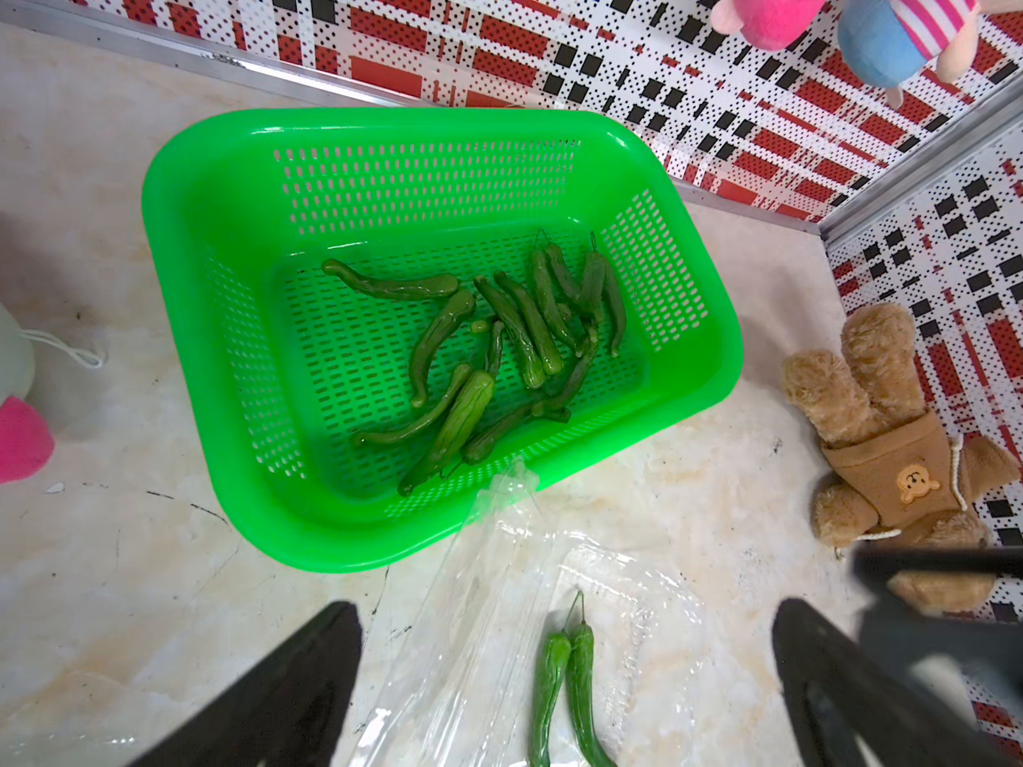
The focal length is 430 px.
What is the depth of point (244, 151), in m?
0.265
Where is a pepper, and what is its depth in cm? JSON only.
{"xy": [436, 286], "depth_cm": 36.1}
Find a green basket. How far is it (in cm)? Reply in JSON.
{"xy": [414, 193], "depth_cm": 35.3}
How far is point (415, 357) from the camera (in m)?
0.340
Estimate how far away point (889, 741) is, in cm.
6.2
